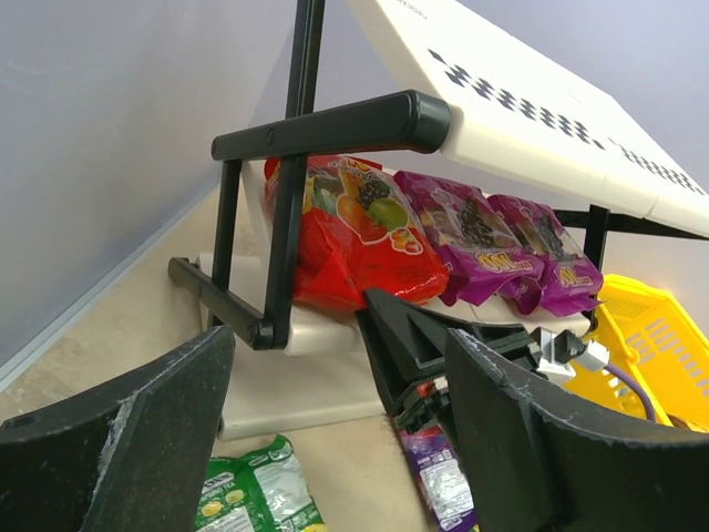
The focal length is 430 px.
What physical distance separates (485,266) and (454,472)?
311mm

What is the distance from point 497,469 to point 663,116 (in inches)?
31.07

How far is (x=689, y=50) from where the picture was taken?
0.623 m

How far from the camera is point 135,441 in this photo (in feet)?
0.277

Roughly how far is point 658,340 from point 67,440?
3.199 ft

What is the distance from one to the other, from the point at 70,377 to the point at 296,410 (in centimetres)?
24.1

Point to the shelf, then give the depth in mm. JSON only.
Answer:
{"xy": [532, 100], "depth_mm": 325}

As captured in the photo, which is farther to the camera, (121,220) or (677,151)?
(677,151)

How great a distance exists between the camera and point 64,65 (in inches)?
11.56

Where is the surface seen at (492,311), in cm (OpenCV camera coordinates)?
(14.9, 4.8, 49.3)

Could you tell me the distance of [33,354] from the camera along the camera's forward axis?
43.5cm

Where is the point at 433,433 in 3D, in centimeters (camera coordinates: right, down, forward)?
(9.9, 22.6, 59.3)

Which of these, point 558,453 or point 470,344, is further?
point 470,344

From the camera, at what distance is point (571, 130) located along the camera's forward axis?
12.82 inches

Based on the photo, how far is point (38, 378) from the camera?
42.4 centimetres

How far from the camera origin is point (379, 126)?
0.210 m

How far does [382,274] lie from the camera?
347mm

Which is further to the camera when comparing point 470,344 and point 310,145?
point 310,145
